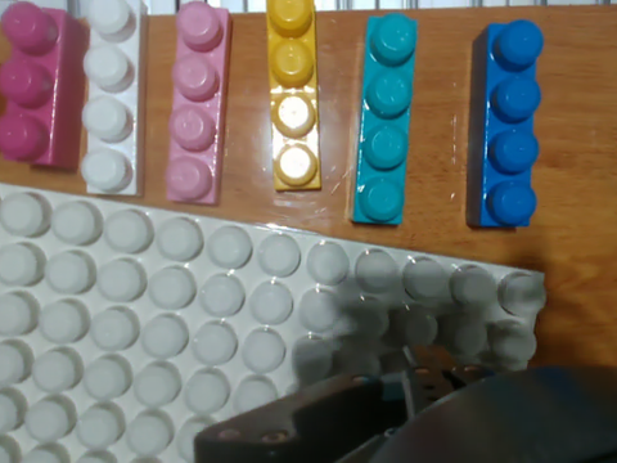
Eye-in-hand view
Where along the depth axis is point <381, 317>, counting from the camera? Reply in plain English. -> The camera sees point <381, 317> at a depth of 14.7 in.
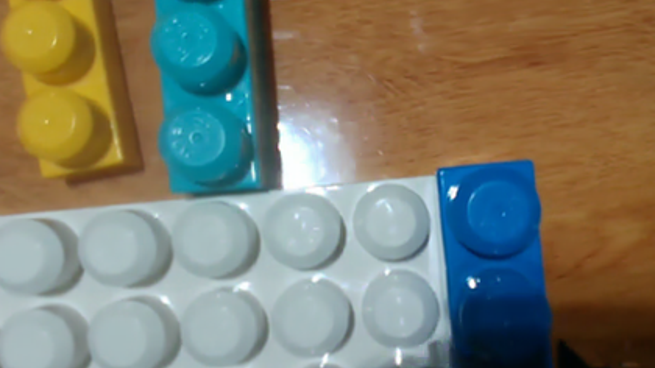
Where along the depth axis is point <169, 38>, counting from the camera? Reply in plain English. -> The camera sees point <169, 38> at a depth of 9.2 in.
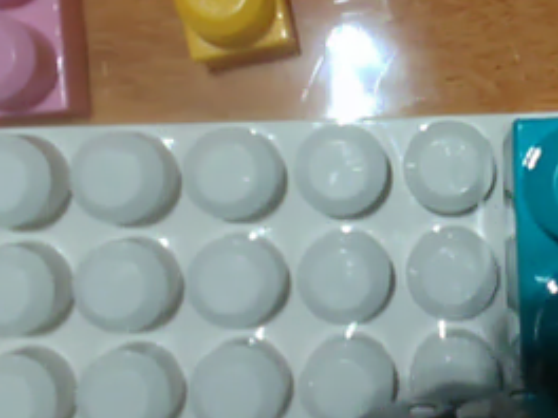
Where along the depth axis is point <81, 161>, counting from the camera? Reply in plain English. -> The camera sees point <81, 161> at a depth of 11.2 in.
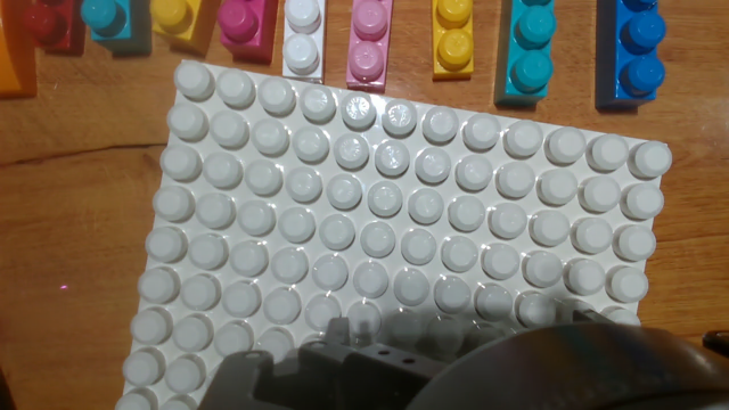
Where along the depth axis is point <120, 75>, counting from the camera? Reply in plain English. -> The camera sees point <120, 75> at a depth of 16.8 in.
